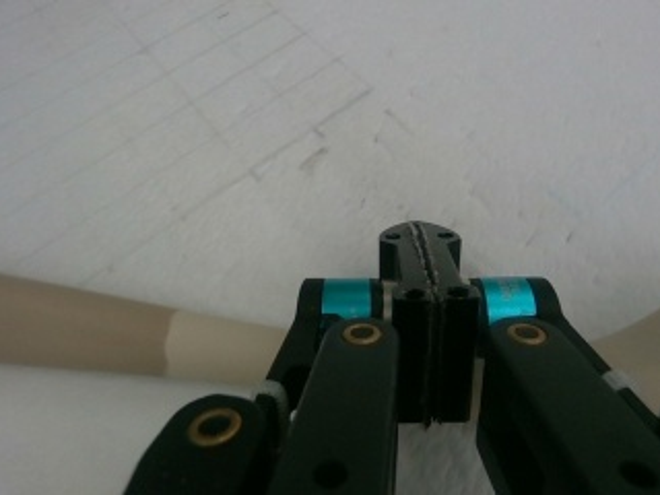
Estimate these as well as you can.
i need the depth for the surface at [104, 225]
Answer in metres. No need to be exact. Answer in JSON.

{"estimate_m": 0.14}

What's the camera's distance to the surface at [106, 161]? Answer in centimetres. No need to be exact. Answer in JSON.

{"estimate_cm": 15}

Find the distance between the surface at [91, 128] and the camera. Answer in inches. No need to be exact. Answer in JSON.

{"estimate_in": 6}

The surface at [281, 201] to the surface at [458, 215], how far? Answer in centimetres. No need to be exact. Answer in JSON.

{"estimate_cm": 5}

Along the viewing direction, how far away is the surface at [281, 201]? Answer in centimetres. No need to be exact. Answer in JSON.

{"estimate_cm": 13}

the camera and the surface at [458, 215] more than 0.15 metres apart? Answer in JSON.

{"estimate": false}

